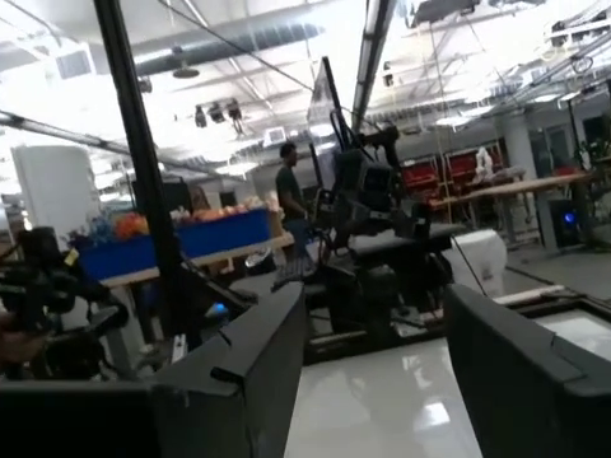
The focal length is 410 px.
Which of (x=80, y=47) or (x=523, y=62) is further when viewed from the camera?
(x=523, y=62)

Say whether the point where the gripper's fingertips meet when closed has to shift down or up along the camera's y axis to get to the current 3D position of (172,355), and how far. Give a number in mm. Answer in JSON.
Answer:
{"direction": "down", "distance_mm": 198}

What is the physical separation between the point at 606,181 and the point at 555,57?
154.5cm

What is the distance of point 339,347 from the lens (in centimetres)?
75.0

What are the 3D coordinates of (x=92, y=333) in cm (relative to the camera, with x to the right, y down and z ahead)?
(-39.4, 19.5, 78.9)

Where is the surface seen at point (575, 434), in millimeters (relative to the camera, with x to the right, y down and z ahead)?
(37, 28, 53)

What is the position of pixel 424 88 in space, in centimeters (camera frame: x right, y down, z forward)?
(131.8, -155.0, 446.3)

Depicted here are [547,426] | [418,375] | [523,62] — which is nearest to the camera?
[547,426]

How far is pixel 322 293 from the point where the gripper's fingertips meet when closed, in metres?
0.977

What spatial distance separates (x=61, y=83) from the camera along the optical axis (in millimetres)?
3458

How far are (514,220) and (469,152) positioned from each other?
0.923 metres

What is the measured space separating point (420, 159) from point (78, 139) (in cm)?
336.3

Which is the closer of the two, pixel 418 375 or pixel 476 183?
pixel 418 375

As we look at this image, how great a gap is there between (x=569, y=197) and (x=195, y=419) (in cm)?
456.8

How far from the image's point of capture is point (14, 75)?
339.5 centimetres

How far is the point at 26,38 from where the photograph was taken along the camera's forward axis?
10.462ft

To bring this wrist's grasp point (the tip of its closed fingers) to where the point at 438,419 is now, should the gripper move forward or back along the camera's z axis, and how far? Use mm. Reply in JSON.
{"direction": "forward", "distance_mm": 355}

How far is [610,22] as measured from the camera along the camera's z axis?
3.968m

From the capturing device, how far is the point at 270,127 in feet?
15.177

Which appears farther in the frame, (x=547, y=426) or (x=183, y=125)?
(x=183, y=125)

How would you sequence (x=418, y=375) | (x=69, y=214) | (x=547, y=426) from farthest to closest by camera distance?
(x=69, y=214), (x=418, y=375), (x=547, y=426)

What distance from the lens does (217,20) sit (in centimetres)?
318.5

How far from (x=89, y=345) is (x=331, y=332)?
0.454m

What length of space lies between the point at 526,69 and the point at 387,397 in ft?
16.231

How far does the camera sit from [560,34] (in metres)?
4.079

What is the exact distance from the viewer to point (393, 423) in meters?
0.475

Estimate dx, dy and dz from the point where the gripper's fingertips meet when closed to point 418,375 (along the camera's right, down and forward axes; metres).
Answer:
(0.146, 0.195, 0.478)
